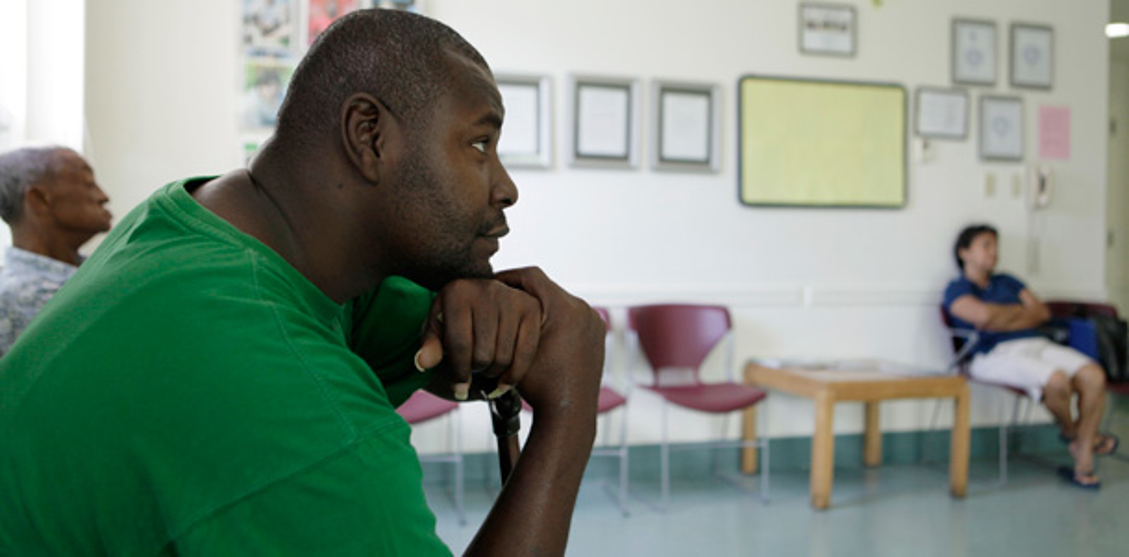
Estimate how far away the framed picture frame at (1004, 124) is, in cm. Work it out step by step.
Edge pixels: (1001, 96), (1001, 160)
Physical size ≈ 38.2 cm
Size in the image = 160 - 96 = 64 px
Focal length ≈ 820 px
Distance = focal length * physical size / size in the image = 820 * 38.2 / 64 = 489.4 cm
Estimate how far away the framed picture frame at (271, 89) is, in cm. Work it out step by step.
Edge pixels: (267, 57), (267, 130)
Physical size ≈ 34.1 cm
Size in the image = 130 - 57 = 73 px
Distance = focal length * physical size / size in the image = 820 * 34.1 / 73 = 383.0 cm
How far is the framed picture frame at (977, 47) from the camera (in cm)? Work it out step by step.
Edge pixels: (975, 19), (975, 85)
Physical size ≈ 38.5 cm
Size in the image = 85 - 19 = 66 px
Distance = focal length * physical size / size in the image = 820 * 38.5 / 66 = 478.3 cm
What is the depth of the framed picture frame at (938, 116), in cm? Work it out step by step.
Edge pixels: (915, 113), (968, 113)
Physical size ≈ 30.4 cm
Size in the image = 968 - 915 = 53 px
Distance = focal length * physical size / size in the image = 820 * 30.4 / 53 = 470.3 cm
